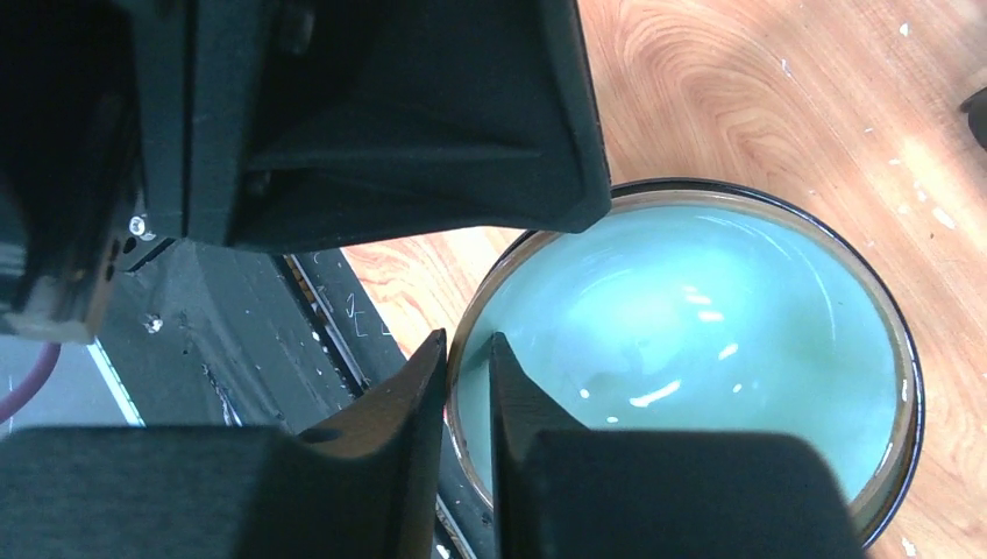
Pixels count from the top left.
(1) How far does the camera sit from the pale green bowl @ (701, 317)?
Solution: Approx. 155 millimetres.
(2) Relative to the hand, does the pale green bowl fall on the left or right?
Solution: Right.
